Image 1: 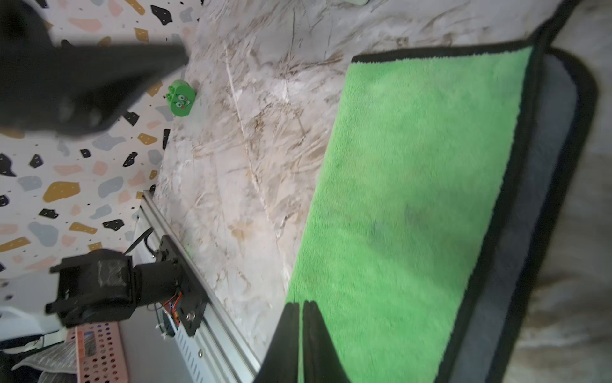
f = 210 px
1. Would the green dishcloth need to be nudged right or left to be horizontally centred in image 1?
Left
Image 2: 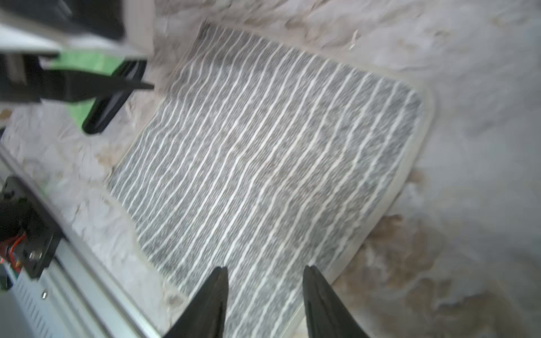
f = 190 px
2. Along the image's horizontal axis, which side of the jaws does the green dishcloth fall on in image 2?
Left
